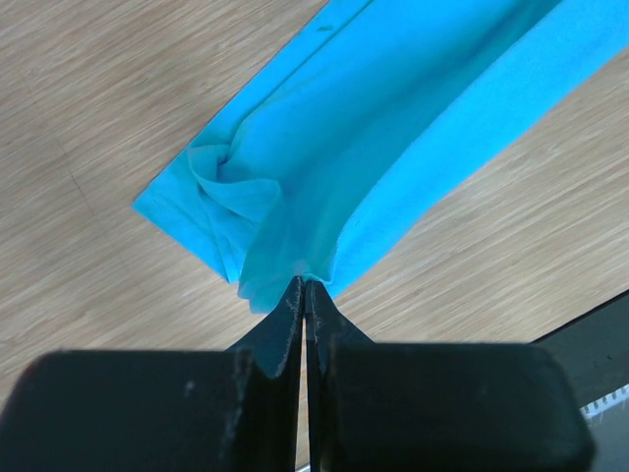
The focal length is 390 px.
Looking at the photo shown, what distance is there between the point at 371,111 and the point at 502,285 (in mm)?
200

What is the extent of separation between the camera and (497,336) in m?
0.36

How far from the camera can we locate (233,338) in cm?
32.4

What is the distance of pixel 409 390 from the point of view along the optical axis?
32 millimetres

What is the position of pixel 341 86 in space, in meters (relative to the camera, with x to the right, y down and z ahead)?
(0.018, -0.105, 0.265)

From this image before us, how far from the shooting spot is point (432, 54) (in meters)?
0.26

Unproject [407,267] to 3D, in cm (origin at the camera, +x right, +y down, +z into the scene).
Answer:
(7.8, 2.5, 32.7)

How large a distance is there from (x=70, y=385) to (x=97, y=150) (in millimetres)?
274

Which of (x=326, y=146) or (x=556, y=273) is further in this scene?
(x=556, y=273)

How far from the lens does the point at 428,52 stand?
0.26m

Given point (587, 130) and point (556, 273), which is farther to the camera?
point (556, 273)

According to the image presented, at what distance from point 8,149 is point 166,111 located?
107 mm

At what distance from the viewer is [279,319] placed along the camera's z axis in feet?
0.34

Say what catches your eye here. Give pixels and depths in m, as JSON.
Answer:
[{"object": "cloth", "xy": [393, 118], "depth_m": 0.266}]

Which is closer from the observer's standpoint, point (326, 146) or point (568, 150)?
point (326, 146)

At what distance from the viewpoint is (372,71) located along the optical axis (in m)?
0.26

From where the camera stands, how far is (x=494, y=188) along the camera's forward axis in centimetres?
31.5

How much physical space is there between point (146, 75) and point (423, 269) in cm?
25.6
